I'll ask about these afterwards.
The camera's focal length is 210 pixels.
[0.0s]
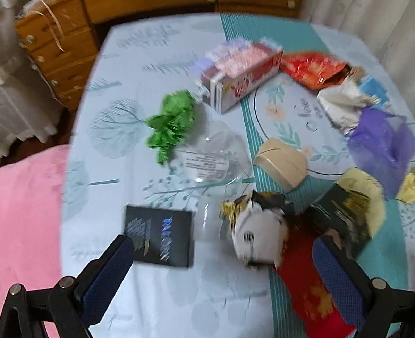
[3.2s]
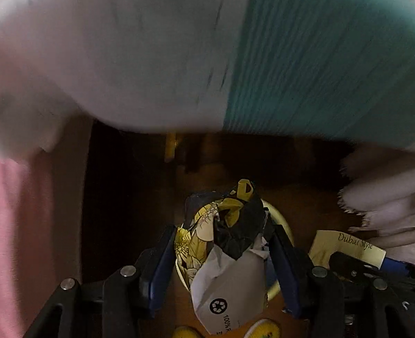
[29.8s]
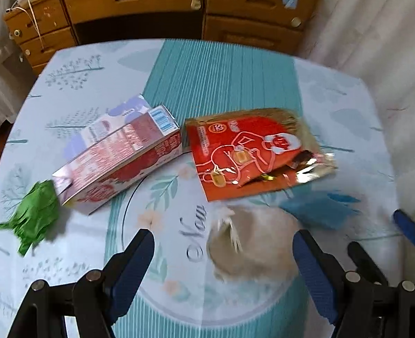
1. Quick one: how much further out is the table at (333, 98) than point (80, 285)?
roughly 0.234 m
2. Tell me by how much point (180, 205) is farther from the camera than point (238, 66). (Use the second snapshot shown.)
roughly 0.563 m
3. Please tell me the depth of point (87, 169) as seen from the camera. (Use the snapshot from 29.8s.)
roughly 0.178 m
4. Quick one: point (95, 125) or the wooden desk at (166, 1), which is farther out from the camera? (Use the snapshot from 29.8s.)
the wooden desk at (166, 1)
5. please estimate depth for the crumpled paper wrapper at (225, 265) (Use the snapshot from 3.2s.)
roughly 0.092 m
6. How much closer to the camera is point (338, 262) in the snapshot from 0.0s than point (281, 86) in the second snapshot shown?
0.041 m
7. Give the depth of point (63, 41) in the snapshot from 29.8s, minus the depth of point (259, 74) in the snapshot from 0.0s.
0.320 m
